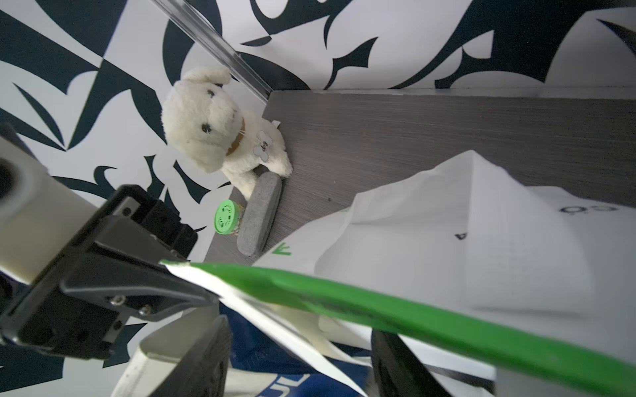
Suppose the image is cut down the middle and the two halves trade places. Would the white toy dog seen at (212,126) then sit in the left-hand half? no
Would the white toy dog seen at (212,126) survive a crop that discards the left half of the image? no
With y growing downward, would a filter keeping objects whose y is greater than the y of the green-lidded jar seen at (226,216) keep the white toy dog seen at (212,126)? no
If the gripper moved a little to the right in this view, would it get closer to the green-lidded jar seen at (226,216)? no
